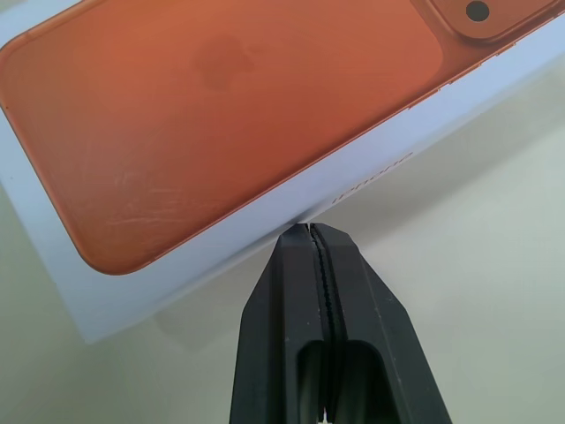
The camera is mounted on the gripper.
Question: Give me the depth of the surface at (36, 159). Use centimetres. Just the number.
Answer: 9.3

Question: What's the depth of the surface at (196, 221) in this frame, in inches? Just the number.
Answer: 3.5

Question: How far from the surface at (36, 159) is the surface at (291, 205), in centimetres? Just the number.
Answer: 7.0

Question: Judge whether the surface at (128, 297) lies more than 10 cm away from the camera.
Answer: no

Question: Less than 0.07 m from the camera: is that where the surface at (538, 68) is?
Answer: no

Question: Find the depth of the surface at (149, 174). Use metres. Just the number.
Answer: 0.092

